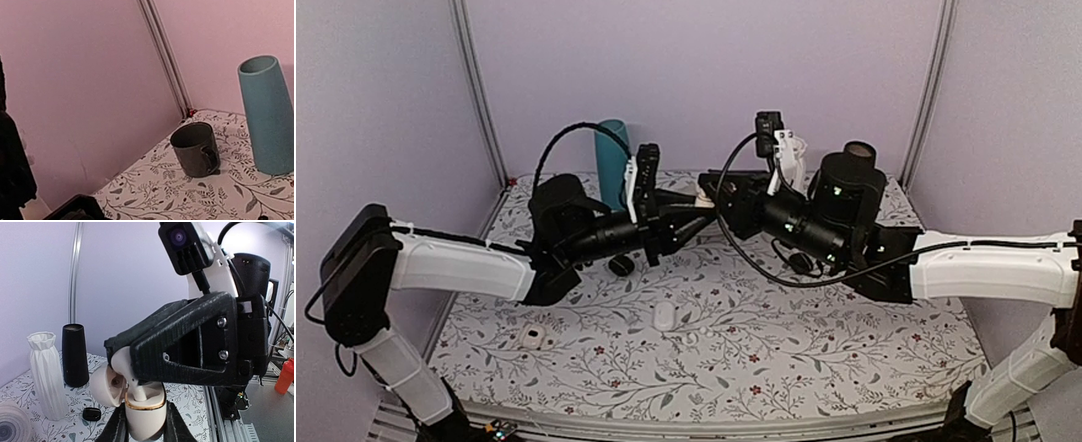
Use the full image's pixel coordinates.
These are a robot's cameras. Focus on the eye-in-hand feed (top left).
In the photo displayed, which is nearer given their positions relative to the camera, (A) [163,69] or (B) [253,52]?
(B) [253,52]

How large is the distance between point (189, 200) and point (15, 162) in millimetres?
496

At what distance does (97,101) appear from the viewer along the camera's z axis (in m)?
0.765

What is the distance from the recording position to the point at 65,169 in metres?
0.733

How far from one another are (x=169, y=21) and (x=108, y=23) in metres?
0.165

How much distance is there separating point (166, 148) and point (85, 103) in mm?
230

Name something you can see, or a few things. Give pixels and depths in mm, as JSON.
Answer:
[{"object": "teal tapered vase", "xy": [270, 115], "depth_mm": 483}, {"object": "dark grey mug", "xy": [196, 148], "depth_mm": 580}]

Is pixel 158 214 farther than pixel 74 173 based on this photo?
No

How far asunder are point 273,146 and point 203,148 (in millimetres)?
134

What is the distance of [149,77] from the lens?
33.67 inches

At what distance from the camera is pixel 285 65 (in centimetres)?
59.8

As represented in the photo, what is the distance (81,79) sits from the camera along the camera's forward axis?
73.1 cm

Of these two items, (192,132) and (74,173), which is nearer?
(192,132)

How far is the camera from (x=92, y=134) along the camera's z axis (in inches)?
30.24

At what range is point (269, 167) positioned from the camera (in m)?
0.537

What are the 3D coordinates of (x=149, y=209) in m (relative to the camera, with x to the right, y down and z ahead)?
(0.006, 0.201, 0.598)

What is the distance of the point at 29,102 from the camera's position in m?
0.658

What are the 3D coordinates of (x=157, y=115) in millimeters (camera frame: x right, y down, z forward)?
(31, 16, 889)
